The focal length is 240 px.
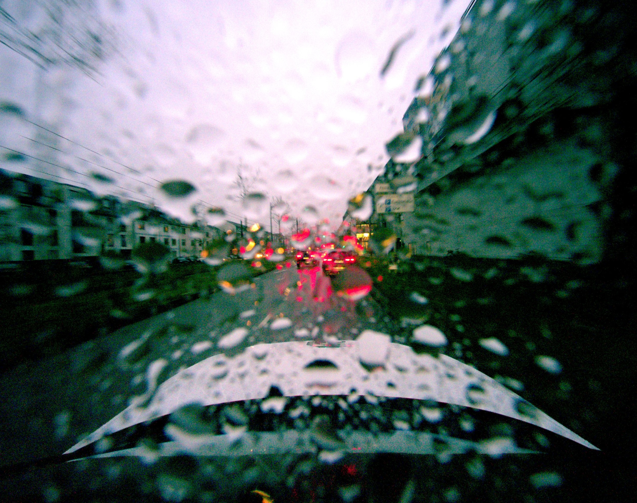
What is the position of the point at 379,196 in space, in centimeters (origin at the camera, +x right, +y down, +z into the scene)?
(290, -272, 1223)

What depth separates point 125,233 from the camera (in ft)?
148

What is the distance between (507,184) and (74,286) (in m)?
28.6

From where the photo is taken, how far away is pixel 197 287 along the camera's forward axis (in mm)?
9208

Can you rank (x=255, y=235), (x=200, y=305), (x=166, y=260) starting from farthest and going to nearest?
(x=255, y=235)
(x=166, y=260)
(x=200, y=305)

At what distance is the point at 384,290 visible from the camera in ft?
25.6

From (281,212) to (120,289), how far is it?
22268mm

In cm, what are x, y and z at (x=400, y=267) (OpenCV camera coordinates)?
(487, 109, 1488)

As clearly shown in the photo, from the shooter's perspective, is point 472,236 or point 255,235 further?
point 255,235

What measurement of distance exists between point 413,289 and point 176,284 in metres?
9.86

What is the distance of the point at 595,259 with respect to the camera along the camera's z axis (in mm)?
12888

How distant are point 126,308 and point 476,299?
8657 millimetres

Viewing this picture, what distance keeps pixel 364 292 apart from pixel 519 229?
1429cm

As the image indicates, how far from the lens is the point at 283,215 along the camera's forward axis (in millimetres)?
31518

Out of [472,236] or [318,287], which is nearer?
[318,287]

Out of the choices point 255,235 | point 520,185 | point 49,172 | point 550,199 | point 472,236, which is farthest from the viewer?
point 255,235

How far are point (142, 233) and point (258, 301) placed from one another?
55552 mm

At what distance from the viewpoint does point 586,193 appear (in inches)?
521

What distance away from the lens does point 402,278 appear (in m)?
10.3

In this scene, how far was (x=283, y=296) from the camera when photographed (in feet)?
25.3

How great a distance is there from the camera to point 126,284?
11723 mm

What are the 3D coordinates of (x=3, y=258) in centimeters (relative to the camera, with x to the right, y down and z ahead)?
(-3741, 98, 2788)

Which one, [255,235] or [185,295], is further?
[255,235]
